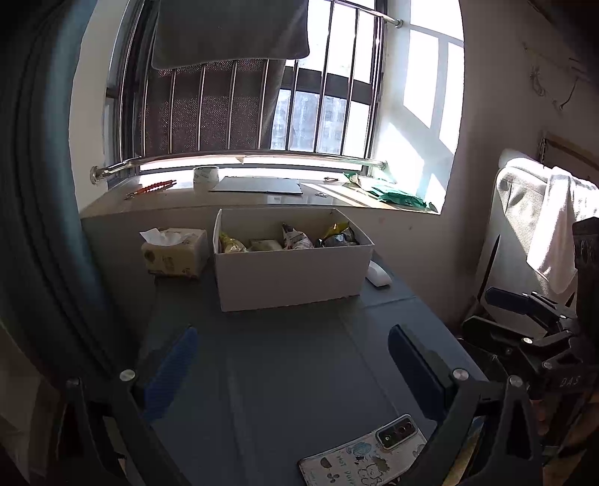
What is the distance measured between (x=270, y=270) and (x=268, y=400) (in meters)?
0.201

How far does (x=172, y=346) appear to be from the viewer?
0.084 metres

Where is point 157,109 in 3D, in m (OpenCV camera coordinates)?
(-0.566, -0.616, 0.671)

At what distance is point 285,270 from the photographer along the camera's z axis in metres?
0.378

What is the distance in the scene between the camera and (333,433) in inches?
8.66

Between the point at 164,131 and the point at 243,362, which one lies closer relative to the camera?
the point at 243,362

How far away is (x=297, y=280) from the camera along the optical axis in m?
0.396

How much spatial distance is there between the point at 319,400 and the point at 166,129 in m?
1.033

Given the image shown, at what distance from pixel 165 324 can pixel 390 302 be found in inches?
17.40

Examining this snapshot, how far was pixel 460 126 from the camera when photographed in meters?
0.538

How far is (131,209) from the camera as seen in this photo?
1.578 feet

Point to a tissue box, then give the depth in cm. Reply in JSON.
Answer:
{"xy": [174, 252], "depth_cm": 42.3}

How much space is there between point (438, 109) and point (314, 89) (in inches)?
20.38

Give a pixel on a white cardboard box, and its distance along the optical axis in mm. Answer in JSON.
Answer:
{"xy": [292, 277], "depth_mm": 390}

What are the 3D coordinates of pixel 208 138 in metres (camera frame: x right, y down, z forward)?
(-0.359, -0.500, 0.808)

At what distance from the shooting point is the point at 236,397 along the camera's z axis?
254mm

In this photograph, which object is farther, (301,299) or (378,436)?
(301,299)

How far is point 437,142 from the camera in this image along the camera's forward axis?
66.1 centimetres

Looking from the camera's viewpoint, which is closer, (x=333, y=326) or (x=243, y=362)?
(x=243, y=362)

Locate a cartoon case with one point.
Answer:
(367, 452)
